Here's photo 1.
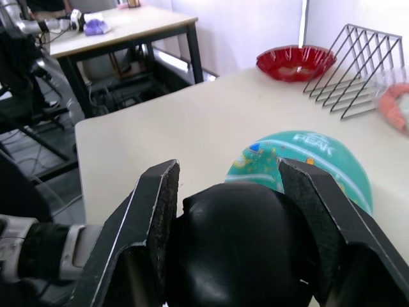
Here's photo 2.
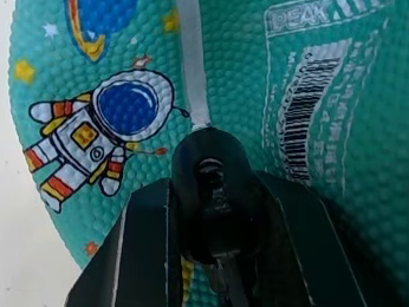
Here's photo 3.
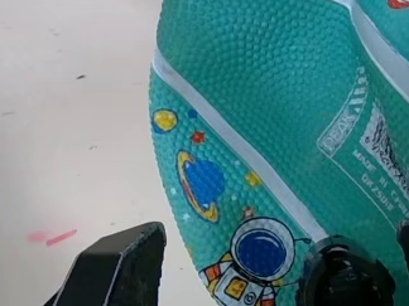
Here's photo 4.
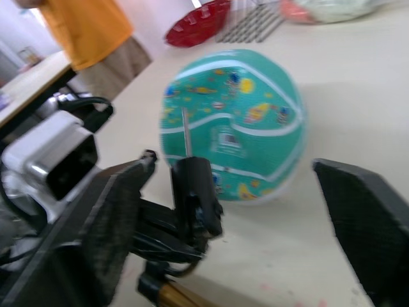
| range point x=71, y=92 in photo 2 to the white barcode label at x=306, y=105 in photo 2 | 5.0 centimeters |
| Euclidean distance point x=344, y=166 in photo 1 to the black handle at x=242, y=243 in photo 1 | 25.9 centimeters |
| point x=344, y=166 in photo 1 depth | 27.7 centimeters |
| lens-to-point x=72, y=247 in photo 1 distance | 29.3 centimeters |
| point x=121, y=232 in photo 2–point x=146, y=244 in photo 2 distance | 0.5 centimeters |
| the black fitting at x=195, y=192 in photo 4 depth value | 13.0 centimeters |
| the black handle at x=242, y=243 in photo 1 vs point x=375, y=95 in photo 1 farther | point x=375, y=95 in photo 1 |
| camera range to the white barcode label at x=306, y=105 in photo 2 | 9.5 centimeters |
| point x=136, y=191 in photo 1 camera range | 7.1 centimeters |
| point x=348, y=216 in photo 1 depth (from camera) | 6.1 centimeters |
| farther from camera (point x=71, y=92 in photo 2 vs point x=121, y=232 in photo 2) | point x=71, y=92 in photo 2 |
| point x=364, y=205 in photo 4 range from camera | 7.1 centimeters |
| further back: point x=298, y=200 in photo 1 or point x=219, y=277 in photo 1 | point x=298, y=200 in photo 1 |
